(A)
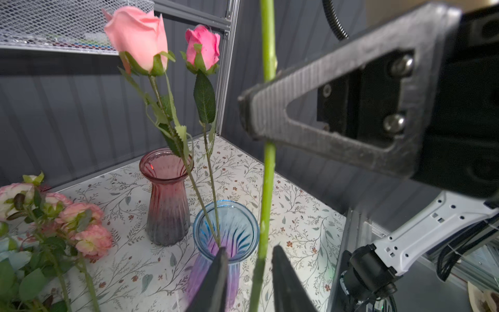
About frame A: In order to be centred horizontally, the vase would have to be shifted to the right.
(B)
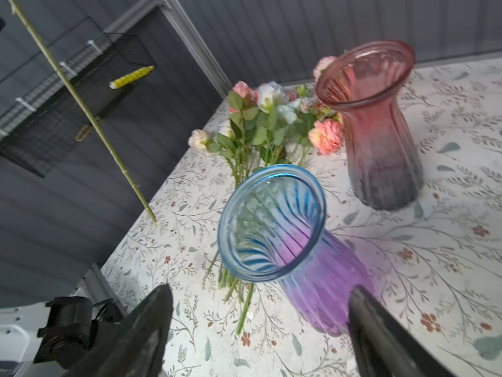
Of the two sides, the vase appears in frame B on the right.
